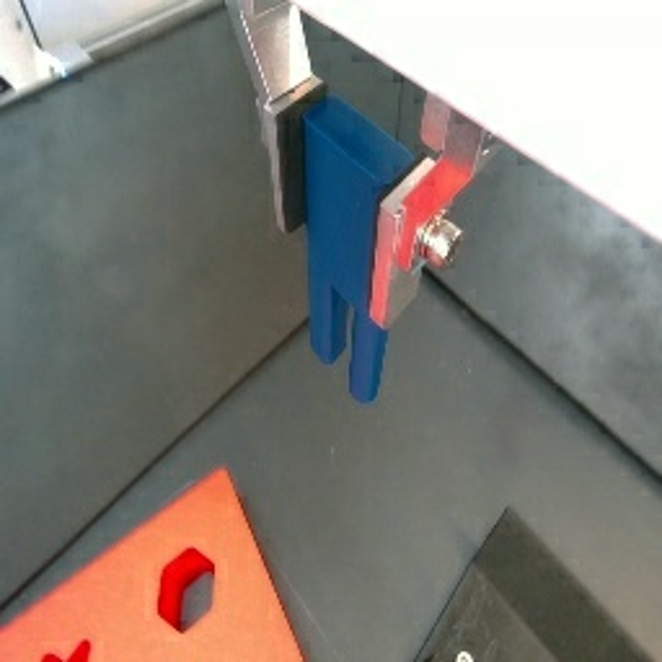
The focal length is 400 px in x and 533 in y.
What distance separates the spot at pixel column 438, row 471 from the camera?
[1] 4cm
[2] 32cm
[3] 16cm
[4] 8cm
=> [2]
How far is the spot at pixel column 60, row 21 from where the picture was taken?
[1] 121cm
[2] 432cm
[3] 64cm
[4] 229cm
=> [3]
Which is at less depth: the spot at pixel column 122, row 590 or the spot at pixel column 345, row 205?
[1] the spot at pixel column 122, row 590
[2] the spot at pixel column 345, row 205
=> [2]
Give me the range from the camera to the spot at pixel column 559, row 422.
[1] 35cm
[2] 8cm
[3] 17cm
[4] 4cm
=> [1]
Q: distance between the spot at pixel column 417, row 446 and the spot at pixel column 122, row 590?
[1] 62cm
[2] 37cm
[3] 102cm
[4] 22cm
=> [4]
